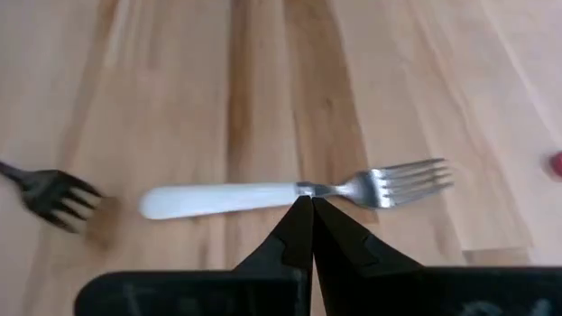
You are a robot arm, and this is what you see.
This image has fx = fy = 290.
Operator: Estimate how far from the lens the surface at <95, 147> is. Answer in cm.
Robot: 18.0 cm.
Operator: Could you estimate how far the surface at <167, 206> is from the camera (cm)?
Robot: 15.7 cm.
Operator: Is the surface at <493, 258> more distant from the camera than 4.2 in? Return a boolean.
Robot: True
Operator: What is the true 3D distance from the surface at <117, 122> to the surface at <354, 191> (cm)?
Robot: 15.5 cm.
